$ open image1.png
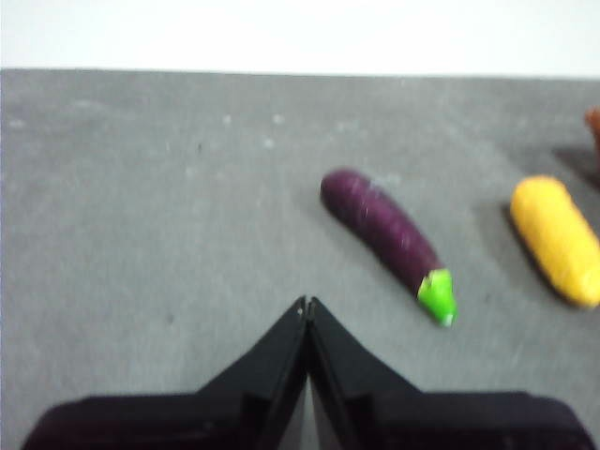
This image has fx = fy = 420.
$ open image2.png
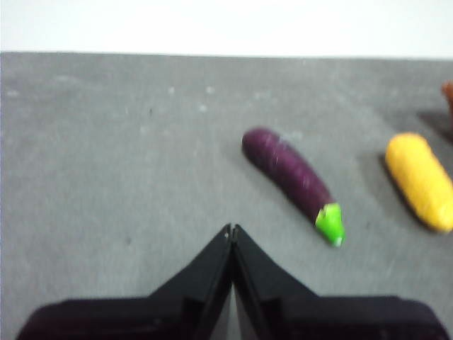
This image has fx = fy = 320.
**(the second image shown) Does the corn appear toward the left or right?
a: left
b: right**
b

